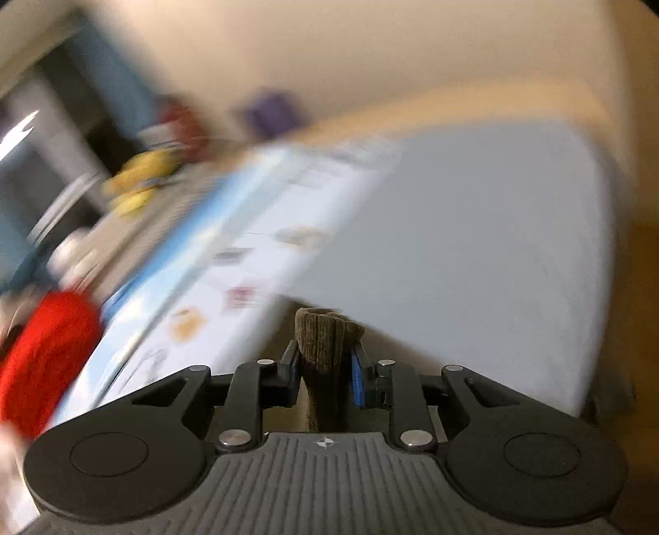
When the spot at pixel (187, 310) and the spot at pixel (195, 208) are compared by distance to the camera, the closer is the spot at pixel (187, 310).
The camera's distance to the spot at pixel (106, 325) comes out to 32.5 inches.
The depth of the spot at pixel (315, 80) is 43.4 inches.
From the viewpoint of this photo, the spot at pixel (413, 298) is 11.6 inches away.
The camera sees the spot at pixel (385, 41) at a depth of 32.5 inches.
In this image, the depth of the spot at pixel (363, 311) is roughly 12.5 inches.
The direct distance between the spot at pixel (413, 298) and the spot at pixel (195, 208) works out to 46.8 inches.
From the spot at pixel (106, 325) to the spot at pixel (187, 310) it is 21.0 inches.
